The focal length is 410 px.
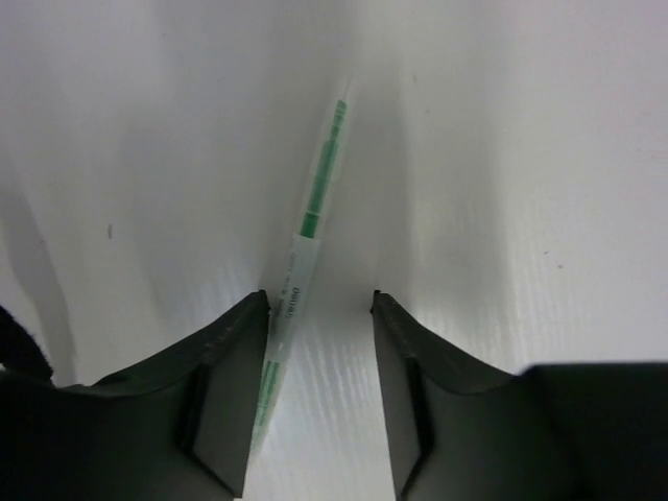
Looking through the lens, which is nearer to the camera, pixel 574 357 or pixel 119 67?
pixel 119 67

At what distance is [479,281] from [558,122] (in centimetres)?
5.8

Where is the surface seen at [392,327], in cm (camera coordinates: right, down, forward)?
(1.4, 2.0, 10.6)

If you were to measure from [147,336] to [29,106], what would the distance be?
0.085m

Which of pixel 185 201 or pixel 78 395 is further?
pixel 185 201

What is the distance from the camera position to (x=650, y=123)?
5.18 inches

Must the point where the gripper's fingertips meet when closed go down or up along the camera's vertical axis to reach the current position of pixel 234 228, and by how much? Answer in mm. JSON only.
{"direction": "up", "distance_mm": 26}

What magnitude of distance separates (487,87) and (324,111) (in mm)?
52

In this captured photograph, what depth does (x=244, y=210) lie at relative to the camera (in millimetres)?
138

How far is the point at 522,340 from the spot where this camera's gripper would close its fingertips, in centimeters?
7.6

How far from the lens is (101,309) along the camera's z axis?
0.483ft

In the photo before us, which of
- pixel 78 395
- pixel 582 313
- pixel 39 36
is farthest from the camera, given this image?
pixel 582 313

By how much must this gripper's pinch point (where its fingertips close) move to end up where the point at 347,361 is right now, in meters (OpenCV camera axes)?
(0.010, 0.023, 0.004)

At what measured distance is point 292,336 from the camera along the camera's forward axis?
0.493ft

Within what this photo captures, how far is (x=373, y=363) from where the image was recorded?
0.502 ft

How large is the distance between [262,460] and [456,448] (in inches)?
5.12

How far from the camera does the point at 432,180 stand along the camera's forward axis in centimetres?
13.6

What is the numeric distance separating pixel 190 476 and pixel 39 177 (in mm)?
117

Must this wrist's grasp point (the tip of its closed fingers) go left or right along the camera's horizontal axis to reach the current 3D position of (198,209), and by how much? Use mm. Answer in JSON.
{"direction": "left", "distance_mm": 40}

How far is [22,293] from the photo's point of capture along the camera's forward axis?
0.478ft

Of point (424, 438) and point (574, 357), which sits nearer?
point (424, 438)

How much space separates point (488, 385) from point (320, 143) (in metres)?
0.092

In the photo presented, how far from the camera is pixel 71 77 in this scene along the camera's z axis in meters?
0.128

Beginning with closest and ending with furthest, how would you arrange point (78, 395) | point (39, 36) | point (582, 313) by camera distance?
point (78, 395) → point (39, 36) → point (582, 313)

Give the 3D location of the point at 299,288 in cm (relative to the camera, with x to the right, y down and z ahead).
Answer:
(-1.4, 1.3, 14.5)

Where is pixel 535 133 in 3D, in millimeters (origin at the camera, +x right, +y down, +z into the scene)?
(64, -38, 132)

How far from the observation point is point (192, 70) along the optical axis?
12.7cm
